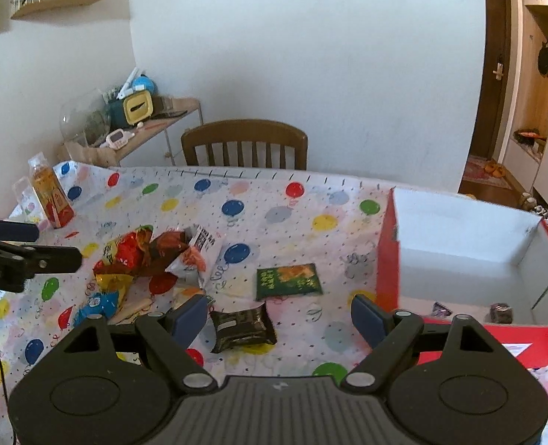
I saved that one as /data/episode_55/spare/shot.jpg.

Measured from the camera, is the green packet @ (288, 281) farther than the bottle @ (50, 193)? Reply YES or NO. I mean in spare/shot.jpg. NO
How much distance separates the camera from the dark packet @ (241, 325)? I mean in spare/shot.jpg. 29.4 cm
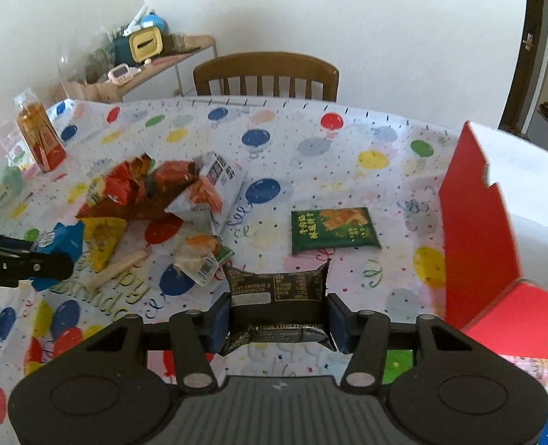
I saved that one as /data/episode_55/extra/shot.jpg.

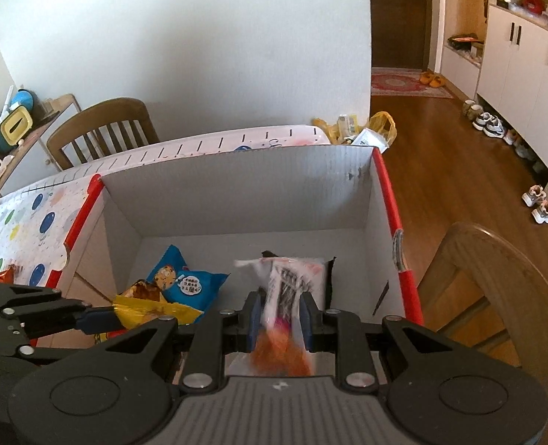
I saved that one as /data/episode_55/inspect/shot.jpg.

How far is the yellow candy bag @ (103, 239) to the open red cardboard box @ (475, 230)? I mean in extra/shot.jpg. 36.1 cm
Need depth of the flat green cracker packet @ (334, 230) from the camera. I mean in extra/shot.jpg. 26.1 cm
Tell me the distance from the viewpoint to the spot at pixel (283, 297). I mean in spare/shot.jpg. 35.1 cm
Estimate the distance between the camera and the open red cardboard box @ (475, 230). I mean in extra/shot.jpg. 18.2 cm
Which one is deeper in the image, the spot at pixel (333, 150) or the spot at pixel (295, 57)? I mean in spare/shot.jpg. the spot at pixel (333, 150)
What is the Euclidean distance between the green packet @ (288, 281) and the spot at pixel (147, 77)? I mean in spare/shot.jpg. 132.7 cm
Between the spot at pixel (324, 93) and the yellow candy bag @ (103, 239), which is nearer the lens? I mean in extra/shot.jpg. the yellow candy bag @ (103, 239)
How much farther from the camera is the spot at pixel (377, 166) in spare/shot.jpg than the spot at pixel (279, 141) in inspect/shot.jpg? 80.5 cm
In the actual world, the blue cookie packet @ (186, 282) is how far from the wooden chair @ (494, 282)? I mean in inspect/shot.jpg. 31.5 cm
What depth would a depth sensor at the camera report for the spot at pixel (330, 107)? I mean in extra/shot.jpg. 46.8 cm
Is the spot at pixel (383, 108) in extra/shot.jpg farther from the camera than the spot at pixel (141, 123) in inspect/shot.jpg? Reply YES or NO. YES
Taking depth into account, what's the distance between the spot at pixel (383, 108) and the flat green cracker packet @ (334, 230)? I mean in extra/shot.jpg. 100.1 cm
